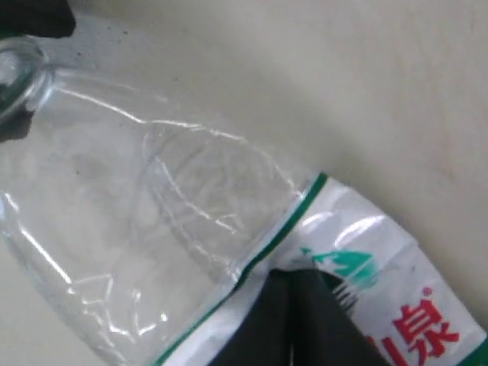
[request] Camera distance of the white-and-green label bearing red characters near (429, 329)?
[A] 10 centimetres
[B] 18 centimetres
[reply] A
[request] The white-and-green label bearing red characters near (429, 329) sideways from the fingers: how far?
[A] left by 3 centimetres
[B] right by 3 centimetres
[reply] B
